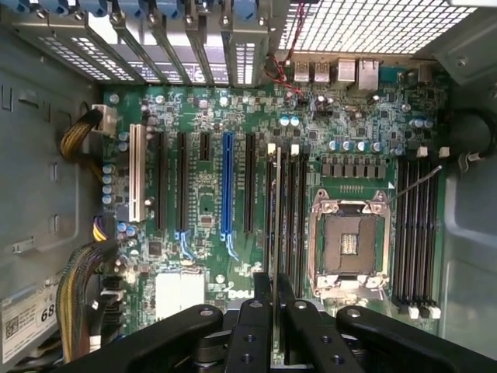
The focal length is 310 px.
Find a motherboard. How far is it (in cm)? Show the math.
Location: (231, 184)
Edge pixels: (102, 202), (443, 199)
Span in the image = √((443 - 102)² + (202 - 199)²) = 341 px
Real span ≈ 31.7 cm
Distance = focal length × real span / span in the image = 310 × 31.7 / 341 = 28.8 cm
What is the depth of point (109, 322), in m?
0.274
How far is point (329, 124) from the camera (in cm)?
28.4
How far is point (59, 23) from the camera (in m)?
0.168
